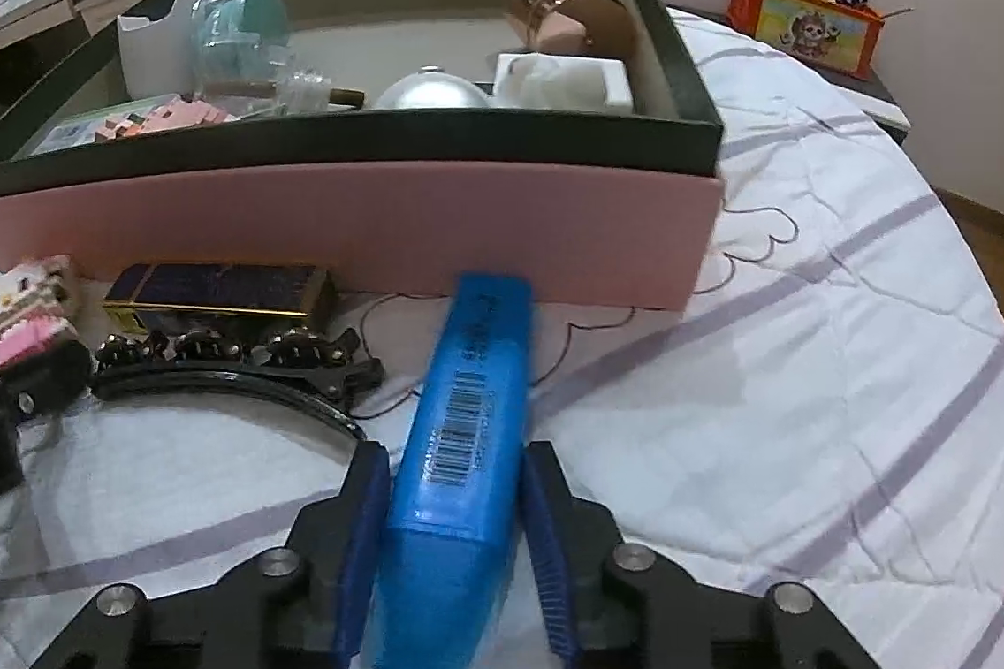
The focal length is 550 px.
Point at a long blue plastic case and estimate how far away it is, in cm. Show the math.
Position in the image: (466, 461)
Edges: (394, 478), (516, 502)
Size in the image = √((516 - 394)² + (502 - 478)²) = 124 px
Real size ≈ 2.5 cm
Depth = focal length · real size / size in the image = 550 · 2.5 / 124 = 11.1 cm
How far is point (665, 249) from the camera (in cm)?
12.8
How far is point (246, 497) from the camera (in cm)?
12.2
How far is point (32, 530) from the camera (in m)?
0.12
